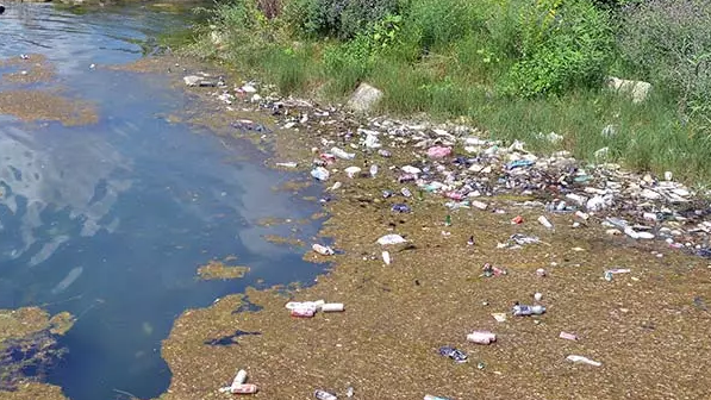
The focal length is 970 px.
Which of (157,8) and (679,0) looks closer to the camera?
(679,0)

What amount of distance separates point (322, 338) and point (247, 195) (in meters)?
2.44

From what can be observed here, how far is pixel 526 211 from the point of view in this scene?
7.56 metres

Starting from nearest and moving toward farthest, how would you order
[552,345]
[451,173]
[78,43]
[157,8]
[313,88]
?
1. [552,345]
2. [451,173]
3. [313,88]
4. [78,43]
5. [157,8]

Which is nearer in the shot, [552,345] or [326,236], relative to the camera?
[552,345]

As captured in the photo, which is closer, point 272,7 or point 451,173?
point 451,173

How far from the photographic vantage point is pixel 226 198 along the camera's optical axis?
769 cm

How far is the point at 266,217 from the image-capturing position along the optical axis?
7358mm

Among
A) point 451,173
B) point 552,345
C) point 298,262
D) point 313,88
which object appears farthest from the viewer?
point 313,88

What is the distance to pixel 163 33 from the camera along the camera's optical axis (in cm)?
1327

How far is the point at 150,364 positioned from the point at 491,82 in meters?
5.66

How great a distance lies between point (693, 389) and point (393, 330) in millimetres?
1619

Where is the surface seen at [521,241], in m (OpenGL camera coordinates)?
(1.16, -0.29, -7.00)

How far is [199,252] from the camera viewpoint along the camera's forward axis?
22.0 feet

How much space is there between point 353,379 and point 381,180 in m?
3.24

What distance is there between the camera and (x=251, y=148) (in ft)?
29.0

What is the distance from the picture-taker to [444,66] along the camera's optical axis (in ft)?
33.7

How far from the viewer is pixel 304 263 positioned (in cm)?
658

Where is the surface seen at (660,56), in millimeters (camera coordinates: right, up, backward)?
(2816, 1331, -9405)

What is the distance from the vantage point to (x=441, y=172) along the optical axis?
27.4 ft

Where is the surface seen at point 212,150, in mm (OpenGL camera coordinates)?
(-1298, 448, -8727)

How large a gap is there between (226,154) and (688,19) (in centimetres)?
440

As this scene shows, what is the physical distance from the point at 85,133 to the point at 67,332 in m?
3.76
